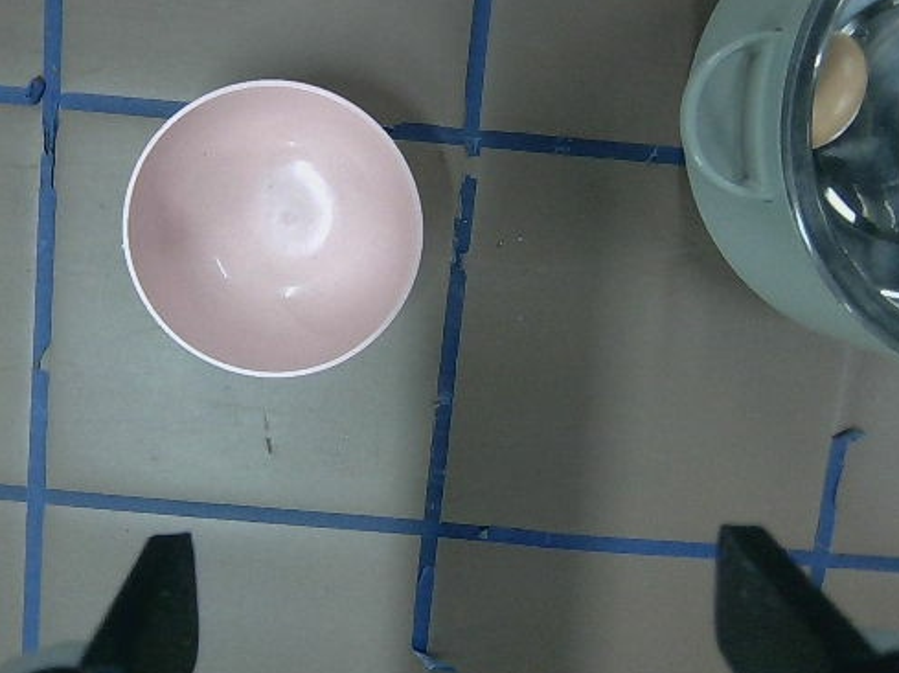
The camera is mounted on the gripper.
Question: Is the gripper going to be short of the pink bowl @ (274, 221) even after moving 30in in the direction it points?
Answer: No.

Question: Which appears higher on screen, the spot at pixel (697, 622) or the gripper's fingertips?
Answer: The gripper's fingertips.

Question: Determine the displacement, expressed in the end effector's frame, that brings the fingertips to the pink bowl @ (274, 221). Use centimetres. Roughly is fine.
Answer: Left by 8cm; up by 4cm; forward by 33cm.

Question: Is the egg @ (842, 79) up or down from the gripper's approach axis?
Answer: Up.

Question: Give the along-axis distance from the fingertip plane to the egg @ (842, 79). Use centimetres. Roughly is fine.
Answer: Around 26cm.

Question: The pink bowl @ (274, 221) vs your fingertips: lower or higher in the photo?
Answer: Higher.

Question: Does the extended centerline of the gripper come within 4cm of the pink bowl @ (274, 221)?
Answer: No.

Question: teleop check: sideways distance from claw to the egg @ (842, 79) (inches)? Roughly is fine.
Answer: Right by 8in.

